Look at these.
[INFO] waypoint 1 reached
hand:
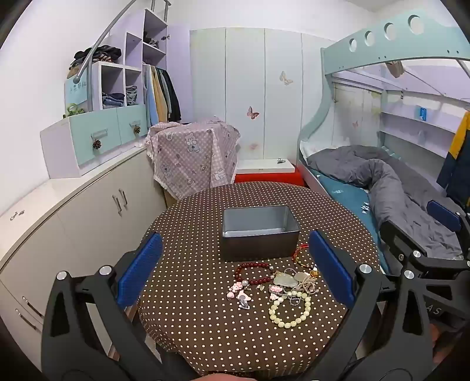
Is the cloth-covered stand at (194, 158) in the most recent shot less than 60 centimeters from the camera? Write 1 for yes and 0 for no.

0

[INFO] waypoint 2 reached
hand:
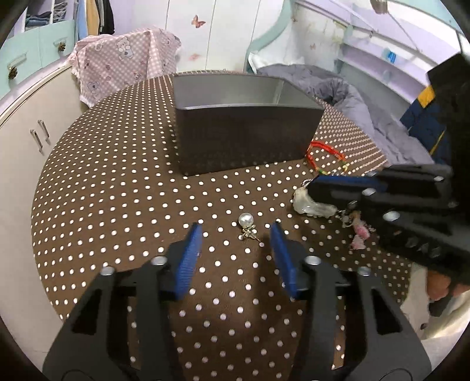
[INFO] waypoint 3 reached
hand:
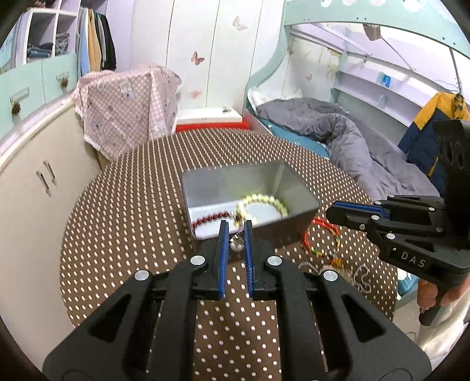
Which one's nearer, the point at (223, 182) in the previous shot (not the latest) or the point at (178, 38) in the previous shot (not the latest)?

point at (223, 182) in the previous shot (not the latest)

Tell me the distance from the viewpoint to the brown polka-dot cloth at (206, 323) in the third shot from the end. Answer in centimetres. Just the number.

20.6

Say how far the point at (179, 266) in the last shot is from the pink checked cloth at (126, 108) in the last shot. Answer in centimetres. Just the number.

98.3

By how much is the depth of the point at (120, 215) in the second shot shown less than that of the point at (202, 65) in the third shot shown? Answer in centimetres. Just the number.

121.7

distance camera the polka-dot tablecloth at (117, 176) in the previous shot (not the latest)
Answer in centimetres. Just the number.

14.8

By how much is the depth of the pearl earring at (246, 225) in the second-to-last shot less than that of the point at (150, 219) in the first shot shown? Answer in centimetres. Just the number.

96.8

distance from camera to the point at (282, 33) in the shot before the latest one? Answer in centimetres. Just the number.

127.4

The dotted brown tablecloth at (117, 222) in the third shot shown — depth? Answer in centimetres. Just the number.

20.8

